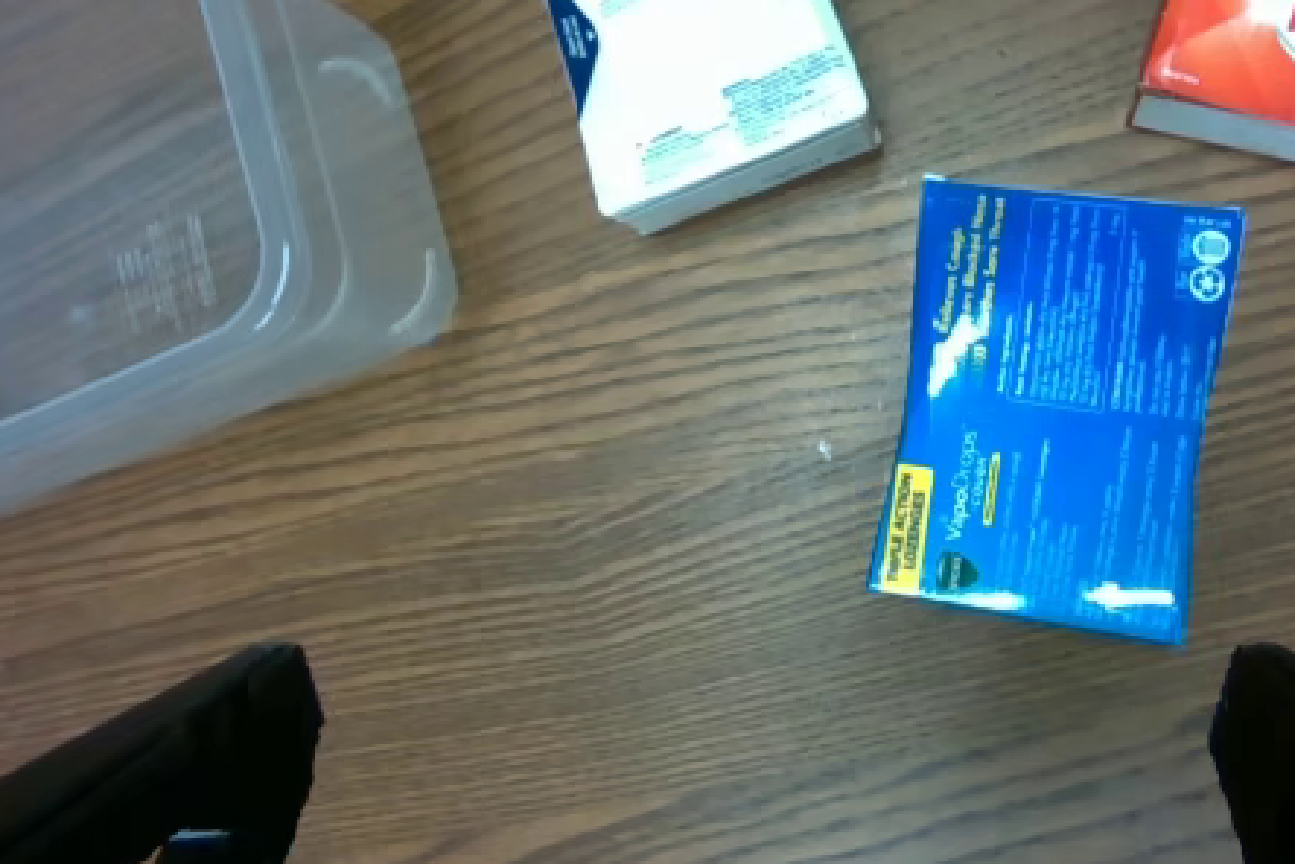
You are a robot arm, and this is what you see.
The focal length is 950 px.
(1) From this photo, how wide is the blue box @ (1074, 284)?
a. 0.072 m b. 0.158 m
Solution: a
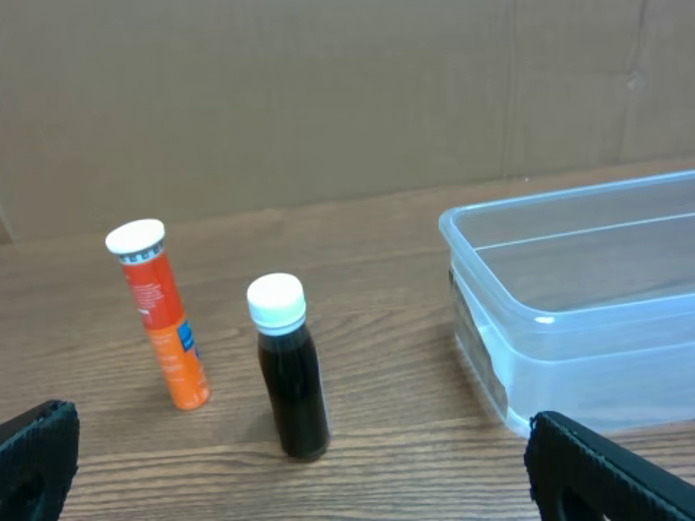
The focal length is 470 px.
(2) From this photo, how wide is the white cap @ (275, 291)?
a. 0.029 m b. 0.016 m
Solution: a
